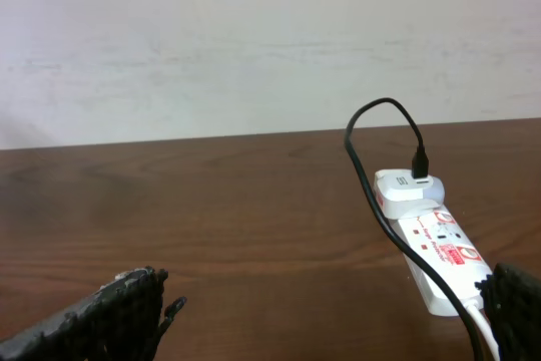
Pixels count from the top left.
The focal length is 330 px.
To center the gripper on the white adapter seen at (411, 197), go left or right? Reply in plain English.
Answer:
To grasp the white adapter seen at (411, 197), the jaws have to slide right.
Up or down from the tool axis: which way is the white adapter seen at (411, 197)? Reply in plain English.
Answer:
For pointing at the white adapter seen at (411, 197), the required vertical shift in the gripper frame is down.
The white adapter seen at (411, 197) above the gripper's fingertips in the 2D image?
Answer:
Yes.
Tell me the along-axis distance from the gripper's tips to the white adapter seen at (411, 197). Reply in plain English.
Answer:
The approach-axis offset between the TCP and the white adapter seen at (411, 197) is 22.8cm.
